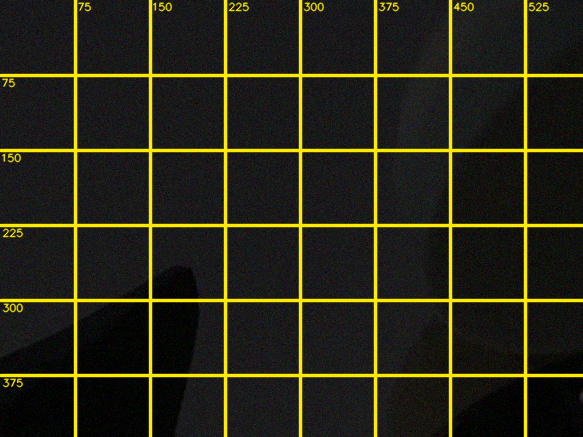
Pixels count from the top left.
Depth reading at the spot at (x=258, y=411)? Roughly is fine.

22 in

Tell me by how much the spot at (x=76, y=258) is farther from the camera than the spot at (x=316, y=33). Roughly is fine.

3 in

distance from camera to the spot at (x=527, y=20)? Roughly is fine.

5 in

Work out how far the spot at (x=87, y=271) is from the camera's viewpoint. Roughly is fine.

18 in

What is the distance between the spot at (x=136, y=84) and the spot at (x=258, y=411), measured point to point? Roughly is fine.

11 in

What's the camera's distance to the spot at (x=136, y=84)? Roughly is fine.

15 in

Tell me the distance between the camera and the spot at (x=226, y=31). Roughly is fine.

14 in

